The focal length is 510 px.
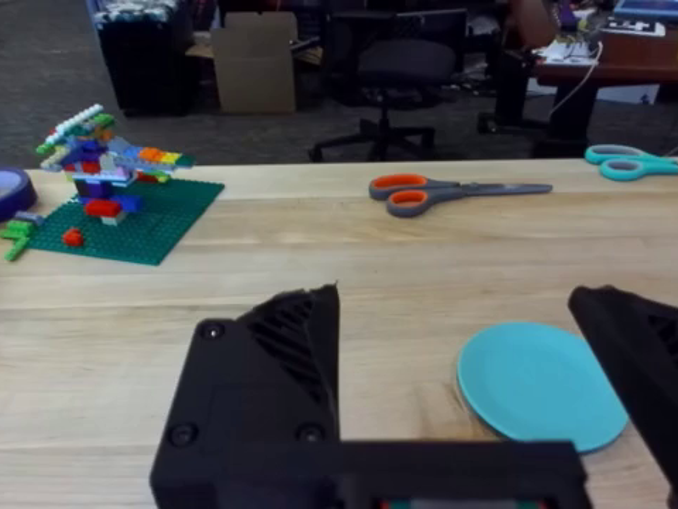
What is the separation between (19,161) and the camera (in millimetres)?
2765

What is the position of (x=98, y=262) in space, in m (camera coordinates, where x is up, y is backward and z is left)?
(-0.008, -0.500, 0.234)

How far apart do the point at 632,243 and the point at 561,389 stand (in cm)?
22.5

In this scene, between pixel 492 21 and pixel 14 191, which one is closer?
pixel 14 191

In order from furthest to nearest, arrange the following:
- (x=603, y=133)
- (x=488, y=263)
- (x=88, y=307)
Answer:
(x=603, y=133), (x=488, y=263), (x=88, y=307)

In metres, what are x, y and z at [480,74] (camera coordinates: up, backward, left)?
(1.196, -3.429, -0.943)

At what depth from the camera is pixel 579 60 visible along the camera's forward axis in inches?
52.72

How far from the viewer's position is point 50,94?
3.60m

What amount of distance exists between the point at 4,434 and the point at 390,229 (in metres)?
0.37

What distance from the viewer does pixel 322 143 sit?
2.64 meters

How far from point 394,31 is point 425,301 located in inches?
103.36

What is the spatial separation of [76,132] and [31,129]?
10.279ft

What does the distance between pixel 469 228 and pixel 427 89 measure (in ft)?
5.94

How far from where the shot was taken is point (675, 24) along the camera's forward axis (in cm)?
166.6

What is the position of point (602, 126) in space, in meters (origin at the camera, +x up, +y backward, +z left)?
(0.727, -2.933, -1.499)

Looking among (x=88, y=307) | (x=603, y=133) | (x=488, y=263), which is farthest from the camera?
(x=603, y=133)

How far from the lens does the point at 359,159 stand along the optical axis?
103.50 inches

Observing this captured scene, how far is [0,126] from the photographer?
10.340ft

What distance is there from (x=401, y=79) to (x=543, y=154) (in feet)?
2.67

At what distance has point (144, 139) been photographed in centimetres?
296.2

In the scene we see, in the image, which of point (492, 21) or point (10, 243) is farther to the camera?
point (492, 21)

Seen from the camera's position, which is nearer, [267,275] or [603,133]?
[267,275]

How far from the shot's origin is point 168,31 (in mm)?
2942
